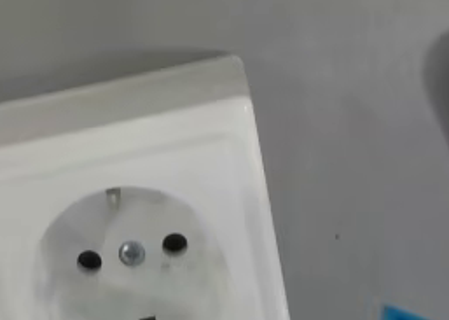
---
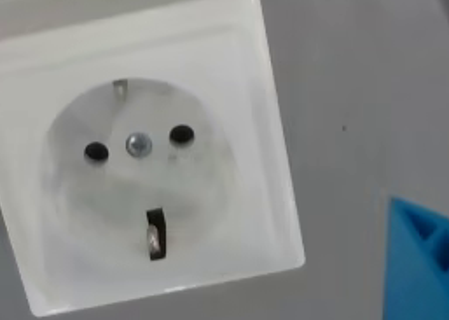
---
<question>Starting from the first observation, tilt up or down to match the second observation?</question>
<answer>down</answer>
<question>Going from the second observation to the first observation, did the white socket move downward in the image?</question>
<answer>yes</answer>
